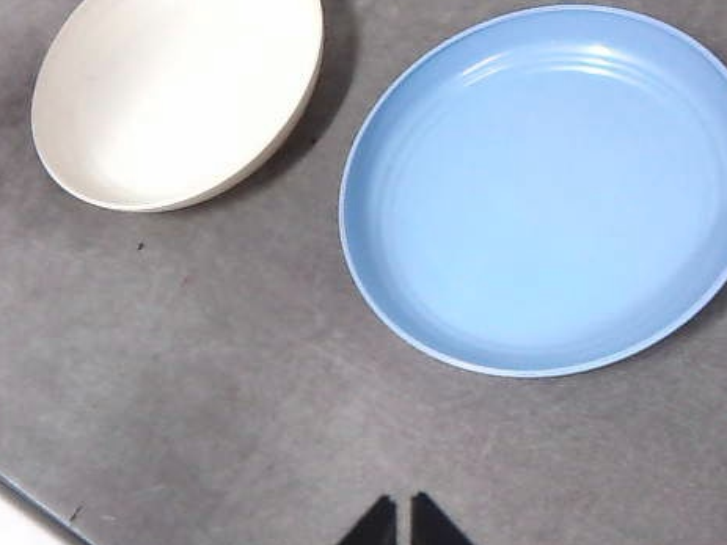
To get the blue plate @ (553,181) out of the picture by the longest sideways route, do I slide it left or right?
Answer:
left
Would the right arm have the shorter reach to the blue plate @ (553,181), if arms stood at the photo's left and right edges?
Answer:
yes
